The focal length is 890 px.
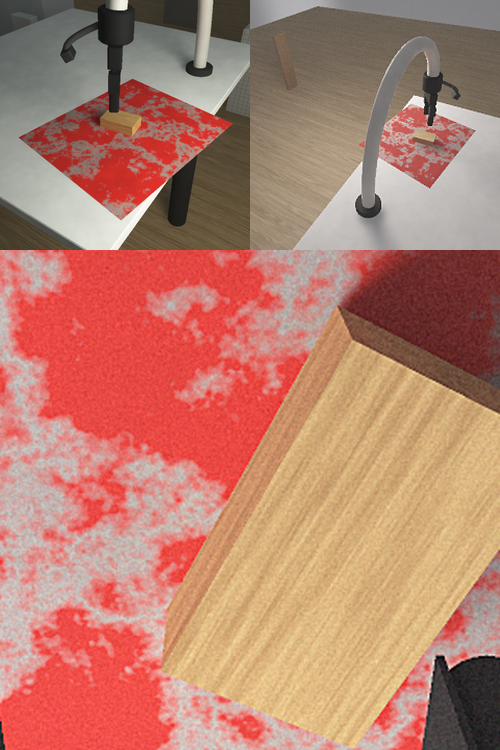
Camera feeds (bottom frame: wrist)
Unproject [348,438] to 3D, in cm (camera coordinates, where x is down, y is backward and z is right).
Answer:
(-1.3, -19.0, 2.1)

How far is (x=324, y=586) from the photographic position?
0.206 metres

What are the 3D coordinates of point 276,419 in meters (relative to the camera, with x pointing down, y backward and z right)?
(-0.019, -0.214, 0.006)

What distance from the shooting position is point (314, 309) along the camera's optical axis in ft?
0.676

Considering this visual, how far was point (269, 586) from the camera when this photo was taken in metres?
0.206

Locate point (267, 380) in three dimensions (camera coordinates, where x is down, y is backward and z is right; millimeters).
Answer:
(-29, -213, 4)

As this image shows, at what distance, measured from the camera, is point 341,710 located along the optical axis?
22.2 cm

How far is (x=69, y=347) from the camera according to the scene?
0.685 ft

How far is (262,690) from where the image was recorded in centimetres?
21.9

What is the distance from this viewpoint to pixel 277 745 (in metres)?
0.263

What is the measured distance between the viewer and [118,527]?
23.0 centimetres

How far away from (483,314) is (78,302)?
0.094 metres

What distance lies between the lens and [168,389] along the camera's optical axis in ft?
0.702
